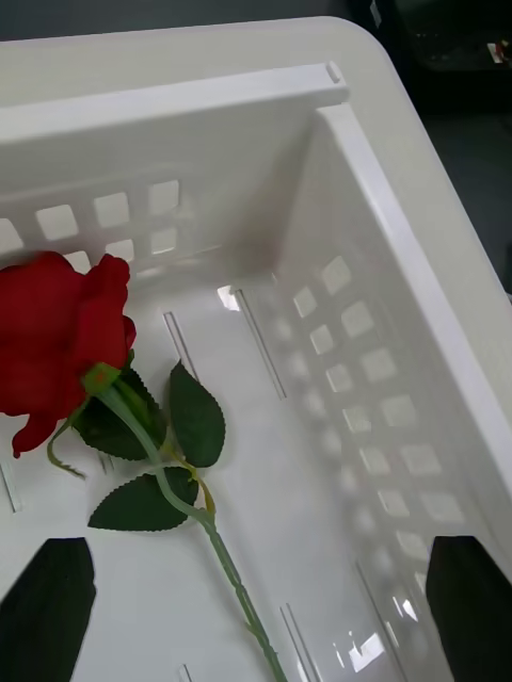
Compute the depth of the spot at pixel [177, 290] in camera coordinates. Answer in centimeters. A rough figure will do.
26 cm
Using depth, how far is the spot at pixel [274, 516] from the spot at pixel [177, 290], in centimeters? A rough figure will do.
15 cm
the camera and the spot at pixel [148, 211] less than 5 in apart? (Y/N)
N
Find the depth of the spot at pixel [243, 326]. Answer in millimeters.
264 mm
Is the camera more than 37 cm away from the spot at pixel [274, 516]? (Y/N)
N
